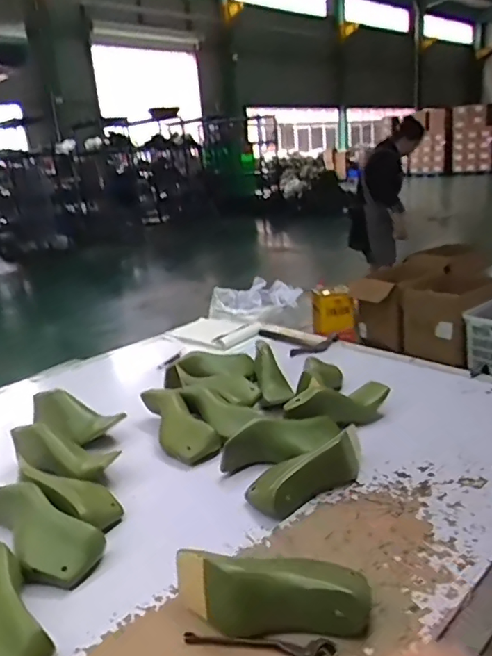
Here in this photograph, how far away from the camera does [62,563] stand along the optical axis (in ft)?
2.242

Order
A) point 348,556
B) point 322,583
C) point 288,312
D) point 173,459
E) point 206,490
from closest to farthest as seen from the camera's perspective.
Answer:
point 322,583, point 348,556, point 206,490, point 173,459, point 288,312

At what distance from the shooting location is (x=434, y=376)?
114.1 centimetres

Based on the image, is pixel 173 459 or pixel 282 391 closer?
pixel 173 459

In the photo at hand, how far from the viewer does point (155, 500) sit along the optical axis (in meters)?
0.842

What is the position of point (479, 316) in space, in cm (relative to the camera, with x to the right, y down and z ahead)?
(98.8, -4.9, 222.2)

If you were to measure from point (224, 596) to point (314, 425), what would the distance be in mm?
383

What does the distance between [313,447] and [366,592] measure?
0.310 m

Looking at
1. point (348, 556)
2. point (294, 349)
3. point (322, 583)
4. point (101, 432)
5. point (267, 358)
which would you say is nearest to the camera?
point (322, 583)

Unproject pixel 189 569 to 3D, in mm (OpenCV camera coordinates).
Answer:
(-68, 288, 625)

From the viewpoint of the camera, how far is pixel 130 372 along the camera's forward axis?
1.544m

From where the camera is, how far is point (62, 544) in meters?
0.699

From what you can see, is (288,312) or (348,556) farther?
(288,312)

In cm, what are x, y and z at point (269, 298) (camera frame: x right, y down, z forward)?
(9.3, -11.4, 202.6)

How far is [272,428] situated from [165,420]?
262 mm

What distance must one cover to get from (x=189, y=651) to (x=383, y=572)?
10.07 inches

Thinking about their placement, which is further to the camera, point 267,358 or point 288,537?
point 267,358

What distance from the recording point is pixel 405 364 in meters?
1.196

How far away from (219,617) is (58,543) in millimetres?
257

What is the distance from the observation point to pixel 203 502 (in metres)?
0.821

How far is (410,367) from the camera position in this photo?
1175 mm

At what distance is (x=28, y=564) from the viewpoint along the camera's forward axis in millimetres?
691

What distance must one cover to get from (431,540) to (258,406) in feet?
1.565
